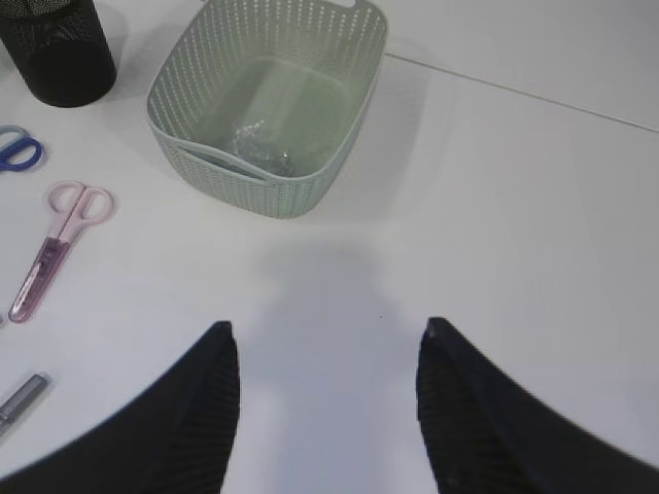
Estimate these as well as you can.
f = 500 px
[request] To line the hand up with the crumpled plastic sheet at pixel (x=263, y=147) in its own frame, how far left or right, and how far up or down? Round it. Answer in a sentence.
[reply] Move 0.05 metres left and 0.05 metres down.
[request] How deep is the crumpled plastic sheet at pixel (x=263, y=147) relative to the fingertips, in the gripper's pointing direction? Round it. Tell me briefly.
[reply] 0.36 metres ahead.
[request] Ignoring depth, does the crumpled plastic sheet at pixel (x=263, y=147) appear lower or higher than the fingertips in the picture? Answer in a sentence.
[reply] In the picture, the crumpled plastic sheet at pixel (x=263, y=147) appears higher than the fingertips.
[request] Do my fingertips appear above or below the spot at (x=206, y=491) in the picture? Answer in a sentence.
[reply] The fingertips appear above the spot at (x=206, y=491) in the picture.
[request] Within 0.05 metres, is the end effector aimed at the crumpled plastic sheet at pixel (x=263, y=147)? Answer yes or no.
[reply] no
